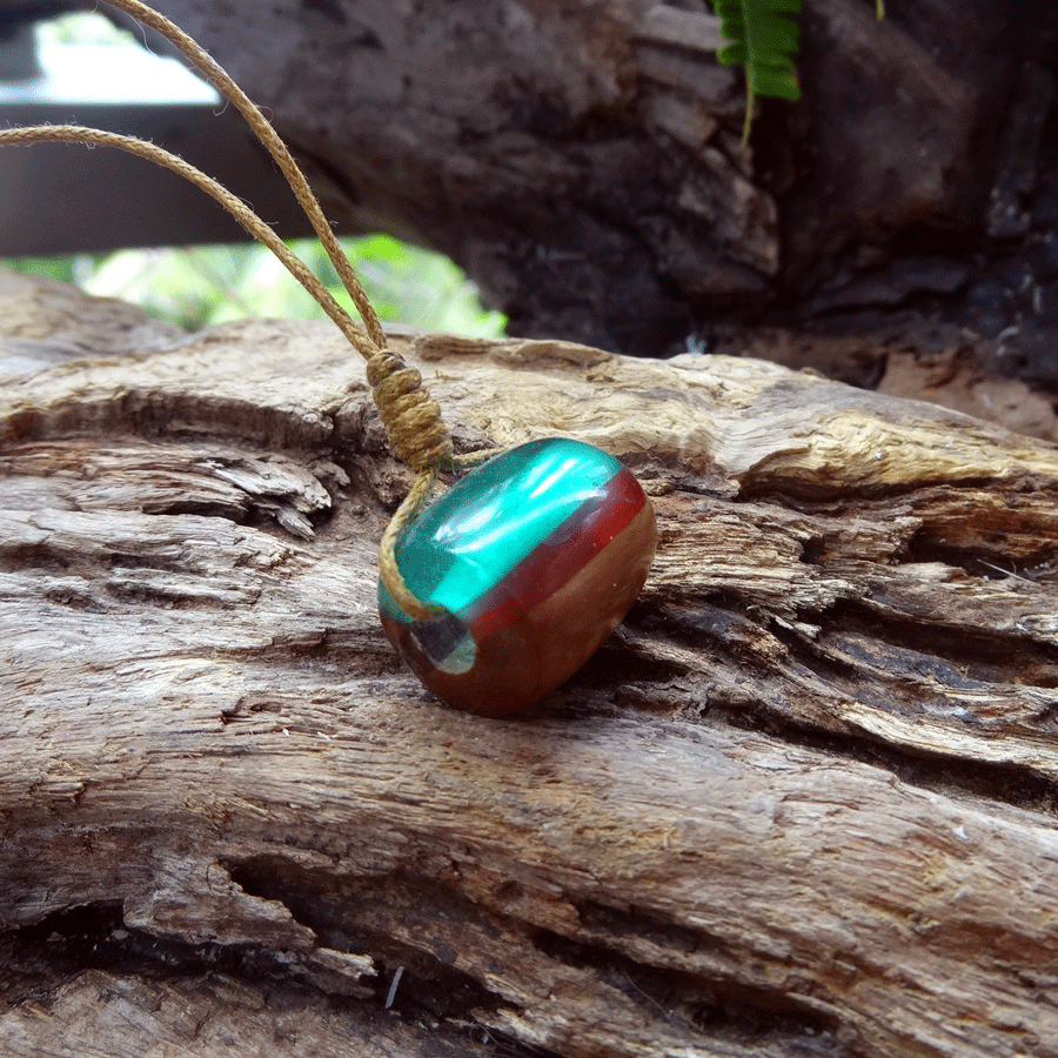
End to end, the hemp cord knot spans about 1 cm.
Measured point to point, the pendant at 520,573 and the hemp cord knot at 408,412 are 2 cm apart.
